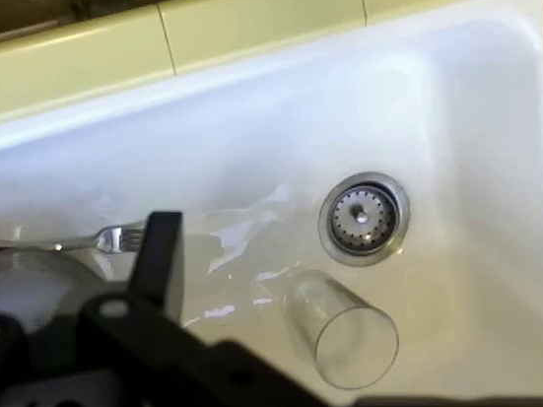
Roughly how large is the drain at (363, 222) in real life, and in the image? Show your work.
True size ≈ 10.9 cm
Opposite edges: (363, 173), (363, 265)
Size in pixels = 265 - 173 = 92 px
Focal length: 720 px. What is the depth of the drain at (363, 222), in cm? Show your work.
Depth = focal length * true size / size in pixels = 720 * 10.9 / 92 = 85.3 cm
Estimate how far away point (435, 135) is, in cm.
80.6
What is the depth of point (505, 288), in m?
0.817
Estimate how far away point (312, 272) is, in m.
0.817
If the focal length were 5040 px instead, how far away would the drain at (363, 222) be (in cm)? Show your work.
Depth = focal length * true size / size in pixels = 5040 * 10.9 / 92 = 597.1 cm
